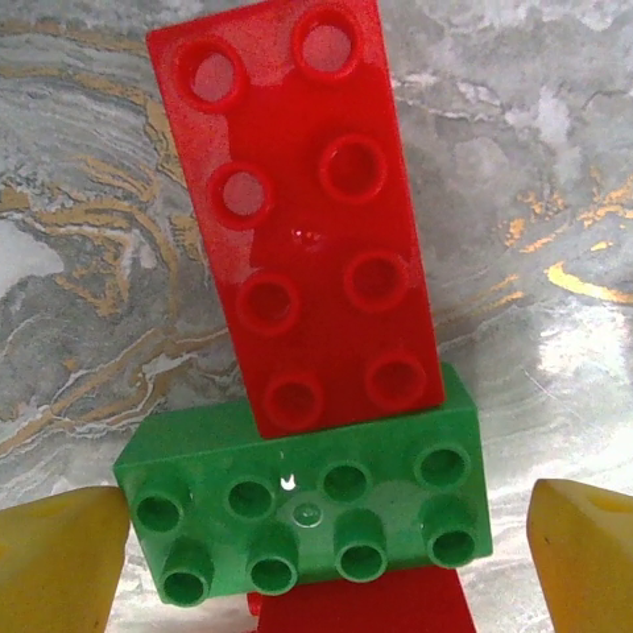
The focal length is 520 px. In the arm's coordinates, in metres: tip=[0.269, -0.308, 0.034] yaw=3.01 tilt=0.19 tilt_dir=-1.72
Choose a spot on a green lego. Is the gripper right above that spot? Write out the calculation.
Green lego: at (310, 508)
Spot straight below the gripper: (323, 511)
Error right in the picture ≈ -0.002 m
Error up in the picture ≈ 0.002 m
Picture right, in the arm's axes = (cos(yaw), sin(yaw)) = (cos(3.01), sin(3.01)) = (-0.991, 0.131)
Picture up, in the arm's axes = (-sin(yaw), cos(yaw)) = (-0.131, -0.991)
Move = error right × picture right + error up × picture up = -0.002 × (-0.991, 0.131) + 0.002 × (-0.131, -0.991) = (0.002, -0.002) m
Goal = tip + move = (0.269, -0.308) + (0.002, -0.002) = (0.271, -0.310) m
Distance to move = √(0.002² + (-0.002)²) = 0.003 m
Lined up (within 0.02 m)? 0.003 < 0.02, so yes
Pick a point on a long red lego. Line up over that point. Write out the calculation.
Long red lego: at (303, 211)
Spot straight below the gripper: (323, 511)
Error right in the picture ≈ -0.002 m
Error up in the picture ≈ 0.054 m
Picture right, in the arm's axes = (cos(yaw), sin(yaw)) = (cos(3.01), sin(3.01)) = (-0.991, 0.131)
Picture up, in the arm's axes = (-sin(yaw), cos(yaw)) = (-0.131, -0.991)
Move = error right × picture right + error up × picture up = -0.002 × (-0.991, 0.131) + 0.054 × (-0.131, -0.991) = (-0.005, -0.054) m
Goal = tip + move = (0.269, -0.308) + (-0.005, -0.054) = (0.264, -0.362) m
Distance to move = √((-0.005)² + (-0.054)²) = 0.054 m
Already lined up (within 0.02 m)? 0.054 ≥ 0.02, so no
